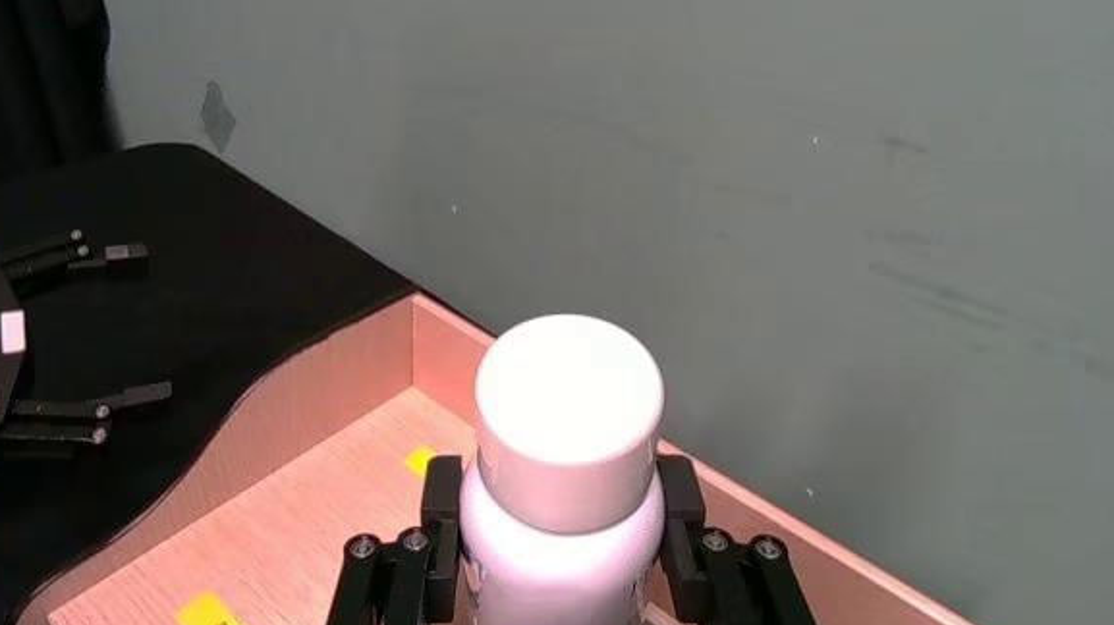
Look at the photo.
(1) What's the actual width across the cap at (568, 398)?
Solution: The physical width of the cap at (568, 398) comes out to 0.030 m.
